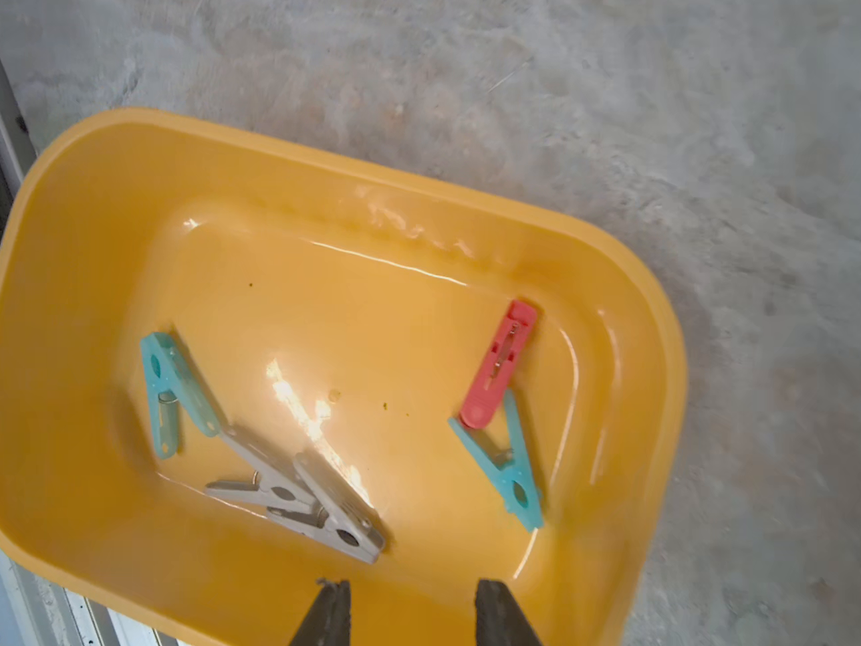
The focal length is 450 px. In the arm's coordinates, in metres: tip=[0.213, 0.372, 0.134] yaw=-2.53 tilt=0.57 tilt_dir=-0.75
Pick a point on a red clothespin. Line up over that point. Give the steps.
Red clothespin: pixel (500, 365)
Where the gripper would land: (448, 483)
Offset right in the image: about 0.023 m
Offset up in the image: about 0.050 m
Image right, in the arm's axes = (cos(yaw), sin(yaw)) = (cos(-2.53), sin(-2.53)) = (-0.819, -0.574)
Image up, in the arm's axes = (-sin(yaw), cos(yaw)) = (0.574, -0.819)
Move = offset right * image right + offset up * image up = 0.023 * (-0.819, -0.574) + 0.050 * (0.574, -0.819) = (0.010, -0.054) m
New position = tip + move = (0.213, 0.372) + (0.010, -0.054) = (0.223, 0.318) m
Length of the move = sqrt(0.010^2 + (-0.054)^2) = 0.055 m
Lined up to begin with (within 0.02 m)? 0.055 >= 0.02, so no
